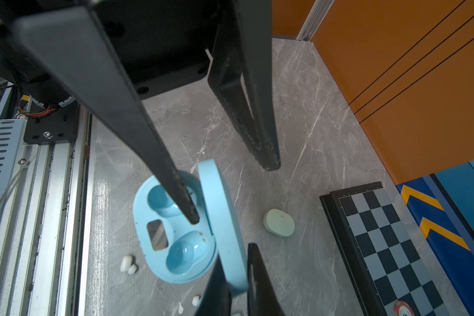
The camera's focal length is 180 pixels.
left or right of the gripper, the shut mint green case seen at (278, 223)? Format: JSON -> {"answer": "right"}
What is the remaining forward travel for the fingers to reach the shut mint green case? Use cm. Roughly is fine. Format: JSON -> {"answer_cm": 18}
